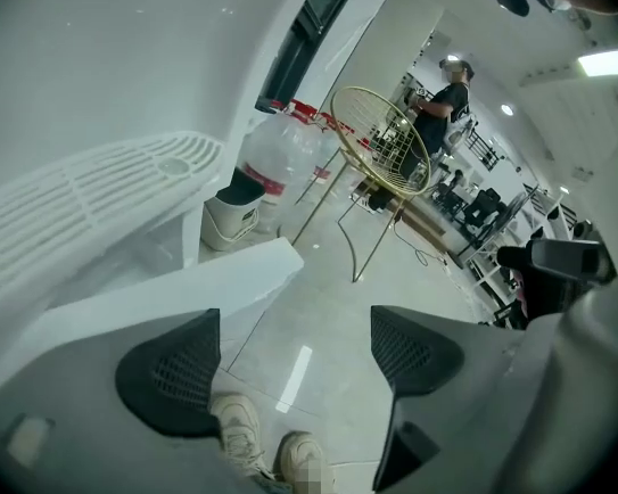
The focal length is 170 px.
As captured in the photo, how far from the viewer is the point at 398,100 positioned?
1.30 metres

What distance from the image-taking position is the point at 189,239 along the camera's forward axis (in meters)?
0.24

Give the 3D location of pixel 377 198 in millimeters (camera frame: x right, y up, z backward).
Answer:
(637, 438, -1505)

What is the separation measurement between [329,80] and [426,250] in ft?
6.21

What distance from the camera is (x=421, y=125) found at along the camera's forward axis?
1.07m

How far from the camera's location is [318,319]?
0.59 m

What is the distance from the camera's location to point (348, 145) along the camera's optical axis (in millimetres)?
475

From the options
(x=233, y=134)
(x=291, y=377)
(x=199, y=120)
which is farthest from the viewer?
(x=291, y=377)

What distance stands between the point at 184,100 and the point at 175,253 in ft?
0.80

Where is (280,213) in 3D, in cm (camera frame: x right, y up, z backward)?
(-11.9, 14.2, -70.7)

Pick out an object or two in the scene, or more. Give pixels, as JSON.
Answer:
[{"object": "door", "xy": [154, 305]}]

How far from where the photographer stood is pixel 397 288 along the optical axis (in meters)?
0.98

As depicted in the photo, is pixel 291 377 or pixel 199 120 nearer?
pixel 199 120

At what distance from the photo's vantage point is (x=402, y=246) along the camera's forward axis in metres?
1.46

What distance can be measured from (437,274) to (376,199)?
0.95m

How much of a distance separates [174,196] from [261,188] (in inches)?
19.46

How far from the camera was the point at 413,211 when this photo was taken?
7.198 feet

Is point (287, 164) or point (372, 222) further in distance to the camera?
point (372, 222)
